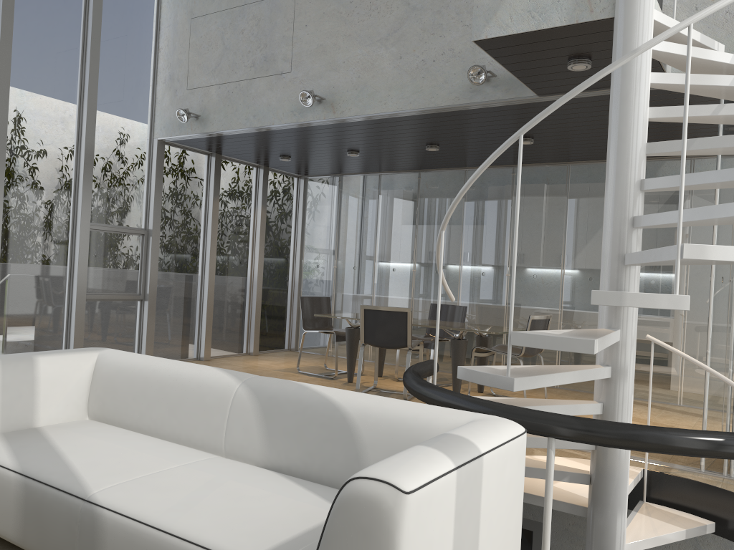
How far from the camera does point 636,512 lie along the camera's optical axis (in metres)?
4.05

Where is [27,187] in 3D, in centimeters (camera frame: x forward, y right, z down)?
(634, -338, -87)

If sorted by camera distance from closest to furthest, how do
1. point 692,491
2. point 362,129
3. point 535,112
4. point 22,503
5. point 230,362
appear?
point 22,503 → point 692,491 → point 535,112 → point 362,129 → point 230,362

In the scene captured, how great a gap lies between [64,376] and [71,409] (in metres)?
0.18

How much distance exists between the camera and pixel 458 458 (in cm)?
183

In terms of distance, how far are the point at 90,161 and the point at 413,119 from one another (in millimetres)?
3494

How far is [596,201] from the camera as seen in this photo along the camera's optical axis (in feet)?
24.2

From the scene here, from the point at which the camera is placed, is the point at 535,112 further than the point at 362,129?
No

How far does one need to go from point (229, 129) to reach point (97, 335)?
107 inches

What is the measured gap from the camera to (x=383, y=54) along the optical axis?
5785mm

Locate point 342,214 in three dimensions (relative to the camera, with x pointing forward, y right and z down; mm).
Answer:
(9334, -353, -889)

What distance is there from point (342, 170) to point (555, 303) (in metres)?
3.48

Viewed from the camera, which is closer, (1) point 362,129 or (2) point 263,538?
(2) point 263,538

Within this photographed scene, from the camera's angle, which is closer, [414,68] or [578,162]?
[414,68]

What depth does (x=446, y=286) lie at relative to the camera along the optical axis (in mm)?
3865

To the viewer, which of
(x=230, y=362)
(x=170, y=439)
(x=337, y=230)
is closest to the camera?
(x=170, y=439)

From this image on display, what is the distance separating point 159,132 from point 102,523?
606cm

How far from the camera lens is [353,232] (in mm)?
9243

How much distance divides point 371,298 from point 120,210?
11.7ft

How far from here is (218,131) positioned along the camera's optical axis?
272 inches

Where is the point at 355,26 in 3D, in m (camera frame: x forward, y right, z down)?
(5.97, -0.11, -2.33)

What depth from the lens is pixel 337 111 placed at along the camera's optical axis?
6046 mm

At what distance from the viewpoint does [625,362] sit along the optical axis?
11.0 feet
